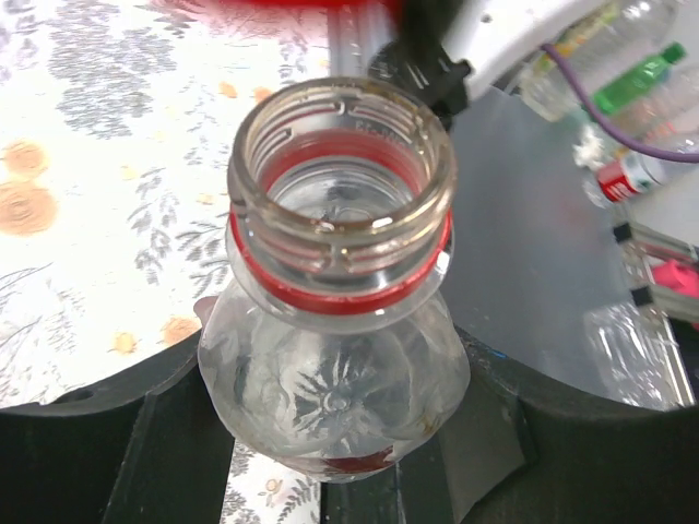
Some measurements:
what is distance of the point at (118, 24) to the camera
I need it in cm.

About 38.8 cm.

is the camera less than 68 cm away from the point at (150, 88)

Yes.

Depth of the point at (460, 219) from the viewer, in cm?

About 50.8 cm.

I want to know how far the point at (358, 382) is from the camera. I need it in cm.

About 8.4 cm.

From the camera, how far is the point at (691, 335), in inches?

About 29.2 in.

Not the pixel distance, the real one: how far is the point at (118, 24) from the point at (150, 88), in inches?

About 2.9 in.

